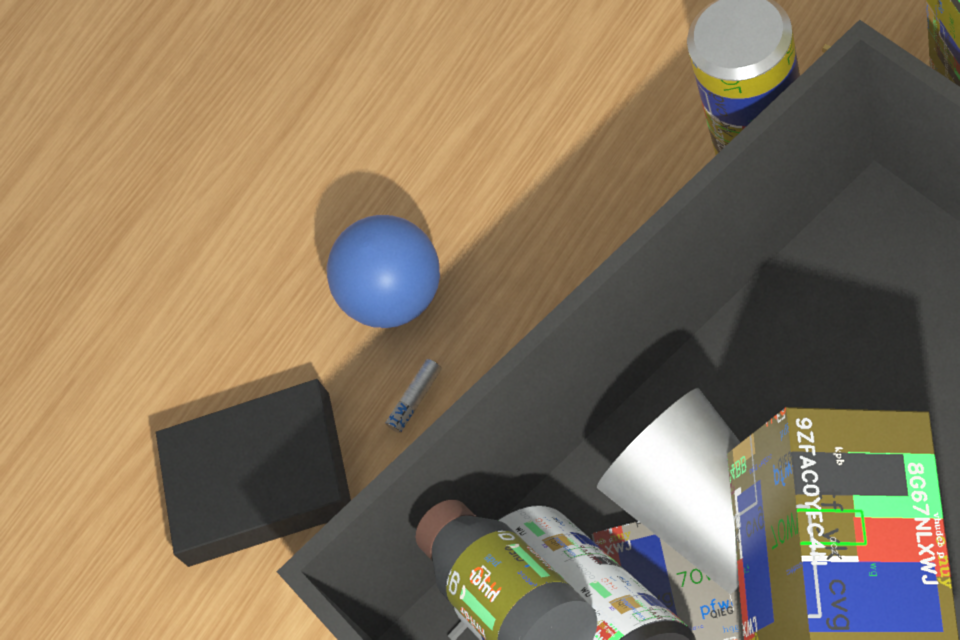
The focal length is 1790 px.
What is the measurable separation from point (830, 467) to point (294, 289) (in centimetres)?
39.4

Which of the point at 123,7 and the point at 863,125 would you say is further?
the point at 123,7

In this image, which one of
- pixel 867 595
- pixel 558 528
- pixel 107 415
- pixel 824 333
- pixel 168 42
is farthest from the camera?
pixel 168 42

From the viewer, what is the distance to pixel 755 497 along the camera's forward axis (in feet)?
2.681

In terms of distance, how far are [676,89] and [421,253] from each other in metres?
0.190

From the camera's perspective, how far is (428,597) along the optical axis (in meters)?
0.949

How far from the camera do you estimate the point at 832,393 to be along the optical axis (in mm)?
942

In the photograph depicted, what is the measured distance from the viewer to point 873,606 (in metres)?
0.762

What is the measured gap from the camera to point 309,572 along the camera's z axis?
0.851 meters

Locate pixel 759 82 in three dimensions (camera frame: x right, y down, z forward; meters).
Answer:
(0.140, -0.119, 0.897)

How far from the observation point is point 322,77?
112.7cm

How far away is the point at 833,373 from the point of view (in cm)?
94.7

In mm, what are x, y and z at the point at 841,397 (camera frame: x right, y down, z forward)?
(190, 41, 940)

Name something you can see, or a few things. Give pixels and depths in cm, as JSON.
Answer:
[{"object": "cup", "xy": [682, 485], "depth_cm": 84.9}, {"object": "battery", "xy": [413, 395], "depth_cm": 99.7}]

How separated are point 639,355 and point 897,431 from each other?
187 millimetres

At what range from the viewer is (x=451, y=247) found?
1046 millimetres

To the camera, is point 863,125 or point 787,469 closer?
point 787,469

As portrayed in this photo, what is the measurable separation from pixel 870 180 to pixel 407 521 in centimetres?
32.7
